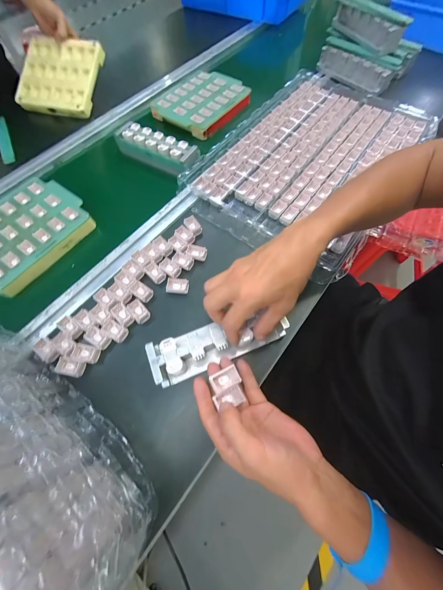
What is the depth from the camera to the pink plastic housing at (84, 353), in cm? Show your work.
Edges: (72, 349), (98, 358)
Real span across the view: about 4.2 cm
Span in pixels = sqrt((98 - 72)^2 + (358 - 349)^2) = 28 px
Focal length: about 230 px
Distance from the camera = focal length * real span / span in pixels = 230 * 4.2 / 28 = 34.5 cm
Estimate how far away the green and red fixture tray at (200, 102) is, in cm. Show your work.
Edges: (151, 112), (250, 90)
Real span across the view: about 26.2 cm
Span in pixels = sqrt((250 - 151)^2 + (112 - 90)^2) = 101 px
Distance from the camera = focal length * real span / span in pixels = 230 * 26.2 / 101 = 59.7 cm
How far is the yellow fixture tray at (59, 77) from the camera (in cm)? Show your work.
Edges: (72, 38), (53, 115)
Real span across the view: about 20.3 cm
Span in pixels = sqrt((72 - 53)^2 + (115 - 38)^2) = 79 px
Distance from the camera = focal length * real span / span in pixels = 230 * 20.3 / 79 = 59.1 cm
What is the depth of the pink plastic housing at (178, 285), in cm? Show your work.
Edges: (165, 286), (189, 286)
Real span across the view: about 3.8 cm
Span in pixels = 189 - 165 = 24 px
Distance from the camera = focal length * real span / span in pixels = 230 * 3.8 / 24 = 36.4 cm
